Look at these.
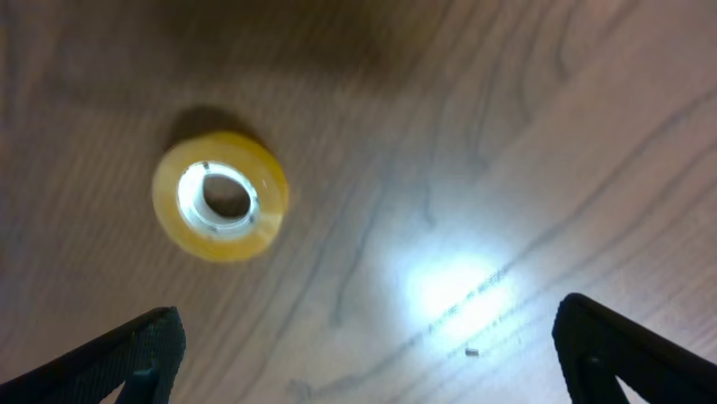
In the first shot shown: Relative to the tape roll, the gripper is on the right.
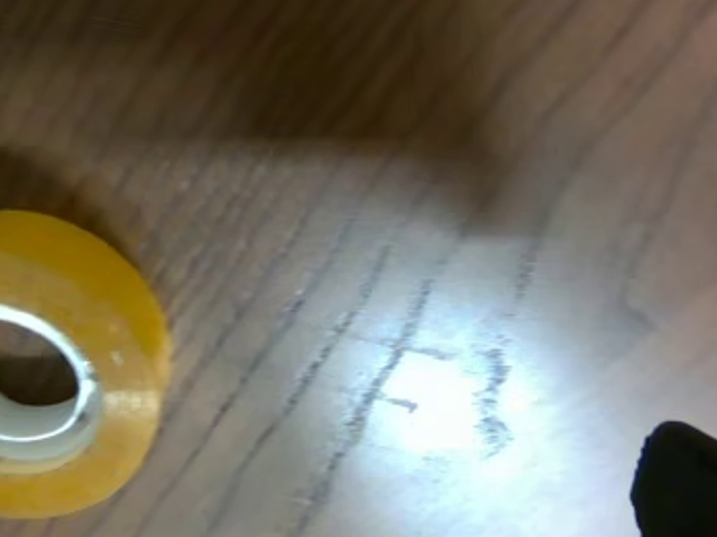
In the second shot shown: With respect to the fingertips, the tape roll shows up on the left side of the frame.
